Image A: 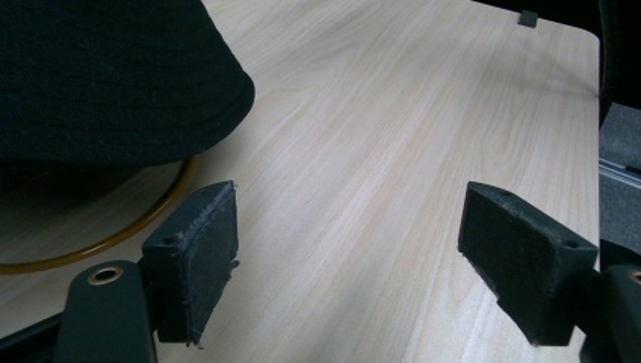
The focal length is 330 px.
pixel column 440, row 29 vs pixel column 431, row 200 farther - Pixel column 440, row 29.
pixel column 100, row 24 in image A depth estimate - 9.6 centimetres.
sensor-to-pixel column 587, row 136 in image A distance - 27.6 centimetres.
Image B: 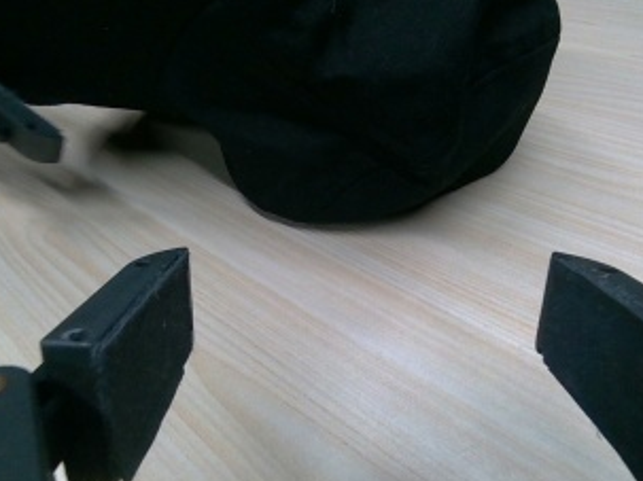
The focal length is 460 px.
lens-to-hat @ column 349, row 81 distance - 16.3 centimetres.
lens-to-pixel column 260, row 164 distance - 20.2 centimetres.
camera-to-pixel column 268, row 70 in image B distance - 17.0 centimetres.
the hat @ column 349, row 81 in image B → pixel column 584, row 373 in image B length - 11.9 centimetres.
